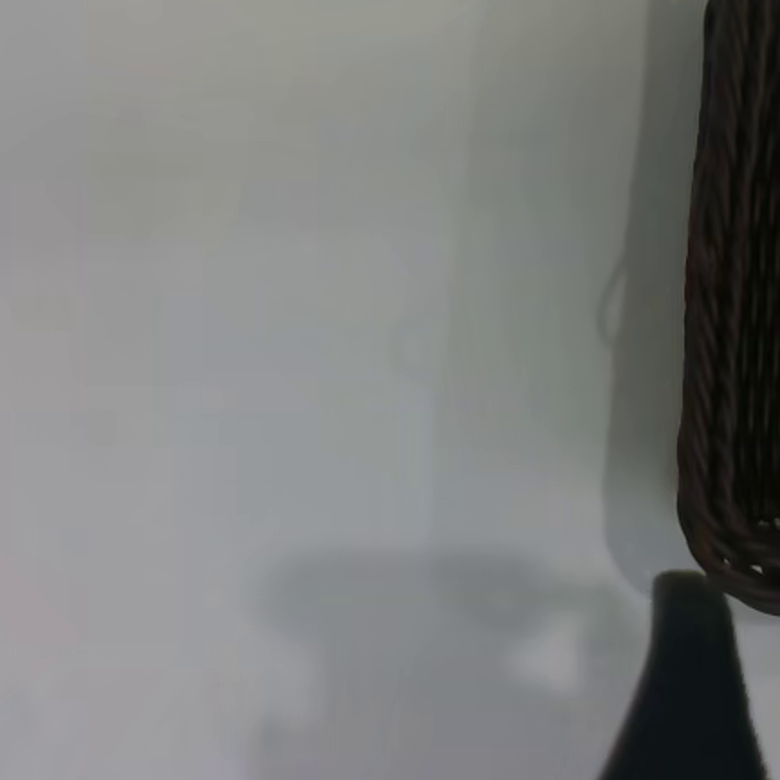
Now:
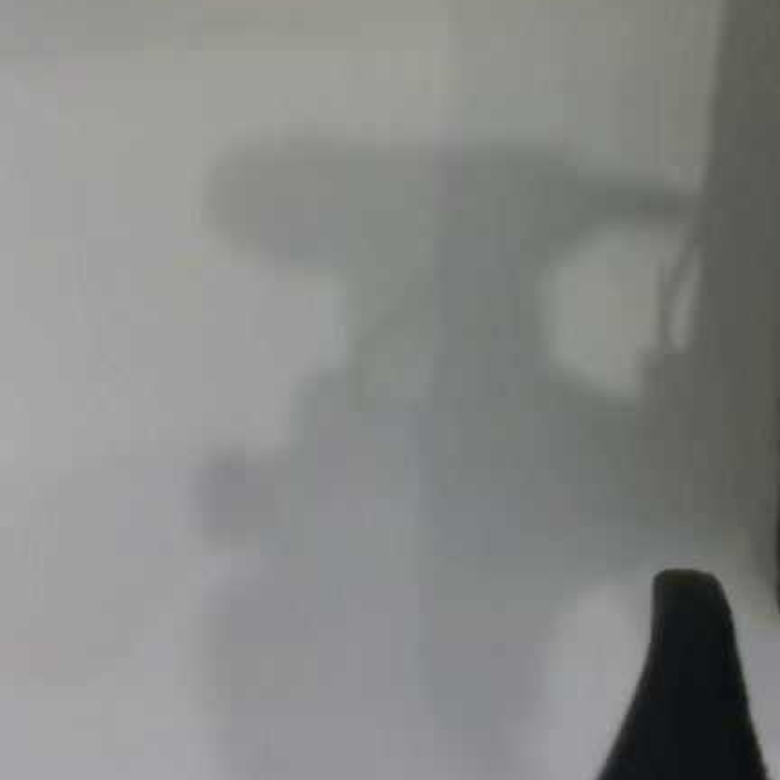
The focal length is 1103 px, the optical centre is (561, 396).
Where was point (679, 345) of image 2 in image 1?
[614, 330]
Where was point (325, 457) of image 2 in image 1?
[371, 395]
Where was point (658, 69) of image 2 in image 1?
[597, 159]
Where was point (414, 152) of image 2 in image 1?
[438, 206]
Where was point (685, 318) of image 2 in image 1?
[617, 312]
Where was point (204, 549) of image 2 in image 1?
[285, 453]
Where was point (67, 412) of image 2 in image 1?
[203, 359]
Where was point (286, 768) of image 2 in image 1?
[331, 611]
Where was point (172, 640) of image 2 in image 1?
[258, 514]
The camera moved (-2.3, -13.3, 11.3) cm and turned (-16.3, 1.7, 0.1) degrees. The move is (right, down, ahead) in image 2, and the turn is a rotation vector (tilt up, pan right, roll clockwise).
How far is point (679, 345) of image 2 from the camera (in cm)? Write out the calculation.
Same point in image 1: (614, 330)
Lens distortion: small
With the camera's turn undone = (614, 330) rotated by (16.3, -1.7, -0.1) degrees = (583, 1)
Shift in y = 1 - 345 = -344 px
Pixels from centre = 1 - 396 = -395 px
Depth = (focal length · move down - pixels from centre · move ahead) / shift = (1103 · (-13.3) - (-395) · 11.3) / (-344) = (-14669.9 - (-4463.5)) / (-344) = -10206.4 / (-344) = 29.7 cm
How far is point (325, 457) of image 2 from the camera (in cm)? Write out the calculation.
Same point in image 1: (371, 395)
Lens distortion: small
With the camera's turn undone = (371, 395) rotated by (16.3, -1.7, -0.1) degrees = (328, 72)
Shift in y = 72 - 457 = -385 px
Pixels from centre = 72 - 396 = -324 px
Depth = (focal length · move down - pixels from centre · move ahead) / shift = (1103 · (-13.3) - (-324) · 11.3) / (-385) = (-14669.9 - (-3661.2)) / (-385) = -11008.7 / (-385) = 28.6 cm
